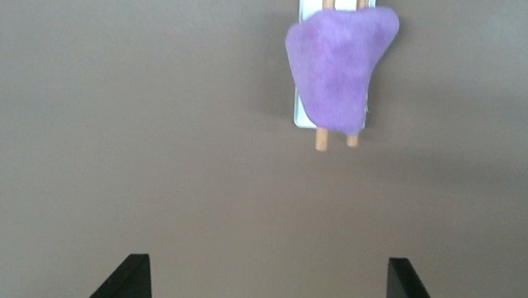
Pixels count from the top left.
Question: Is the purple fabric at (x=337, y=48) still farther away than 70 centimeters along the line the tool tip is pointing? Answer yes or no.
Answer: No

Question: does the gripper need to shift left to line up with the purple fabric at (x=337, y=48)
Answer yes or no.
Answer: No

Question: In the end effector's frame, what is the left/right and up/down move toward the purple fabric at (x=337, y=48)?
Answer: 5.7 centimeters right, then 12.6 centimeters up

